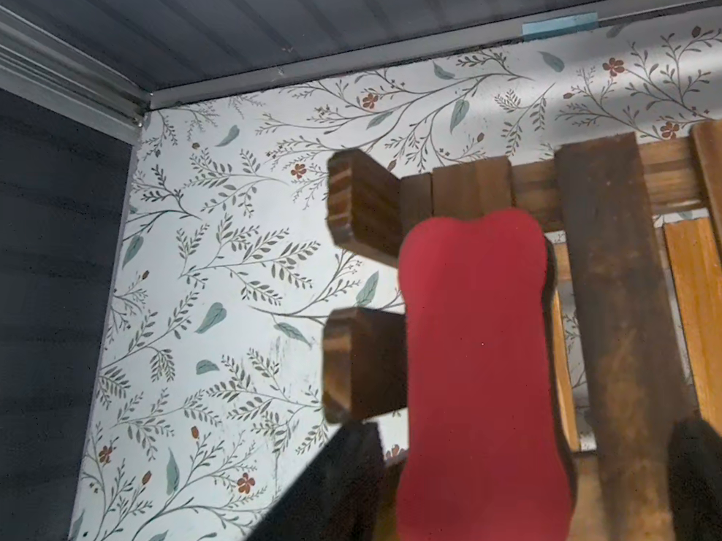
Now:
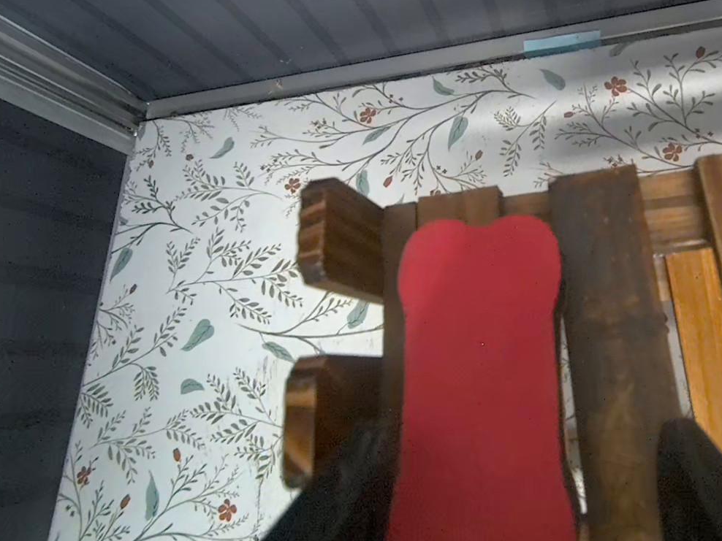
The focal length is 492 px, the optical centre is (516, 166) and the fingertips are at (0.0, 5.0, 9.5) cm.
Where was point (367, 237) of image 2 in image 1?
[387, 205]
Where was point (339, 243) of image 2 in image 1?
[365, 208]
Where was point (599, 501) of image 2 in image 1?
[607, 434]
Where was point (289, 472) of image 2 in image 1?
[329, 409]
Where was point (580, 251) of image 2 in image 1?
[585, 212]
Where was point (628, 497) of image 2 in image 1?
[633, 429]
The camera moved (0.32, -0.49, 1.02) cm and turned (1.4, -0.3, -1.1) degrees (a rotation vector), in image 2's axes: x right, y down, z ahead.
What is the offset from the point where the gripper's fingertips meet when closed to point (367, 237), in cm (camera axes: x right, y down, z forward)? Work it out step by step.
In image 1: (387, 205)
Lens distortion: small
Without the rotation = (387, 205) rotated by (-1.4, 0.3, 1.1) degrees = (389, 215)
Disparity in x = 389 − 367 = 22 px
Pixels from centre = 389 − 516 = -127 px
Depth = (focal length × move right − pixels from centre × move ahead) / disparity = (492 × 0.32 − (-127) × 1.02) / 22 = (157.44 − (-129.54)) / 22 = 286.98 / 22 = 13.0 cm
Right of the camera = (x − centre x) × depth / focal length = (367 − 516) × 13.0 / 492 = -3.9 cm
Down from the camera = (y − centre y) × depth / focal length = (237 − 166) × 13.0 / 492 = 1.9 cm
From the fingertips = (right, down, depth) − fingertips = (-3.9, 1.9, 13.0) − (0.0, 5.0, 9.5) = (-3.9, -3.1, 3.5) cm
Between the fingers? no
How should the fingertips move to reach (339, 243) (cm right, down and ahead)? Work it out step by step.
In image 1: (365, 208)
Lens distortion: small
Without the rotation = (365, 208) rotated by (-1.4, 0.3, 1.1) degrees = (367, 217)
Disparity in x = 367 − 339 = 28 px
Pixels from centre = 367 − 516 = -149 px
Depth = (focal length × move right − pixels from centre × move ahead) / disparity = (492 × 0.32 − (-149) × 1.02) / 28 = (157.44 − (-151.98)) / 28 = 309.42 / 28 = 11.1 cm
Right of the camera = (x − centre x) × depth / focal length = (339 − 516) × 11.1 / 492 = -4.0 cm
Down from the camera = (y − centre y) × depth / focal length = (243 − 166) × 11.1 / 492 = 1.7 cm
From the fingertips = (right, down, depth) − fingertips = (-4.0, 1.7, 11.1) − (0.0, 5.0, 9.5) = (-4.0, -3.3, 1.6) cm
Between the fingers? no
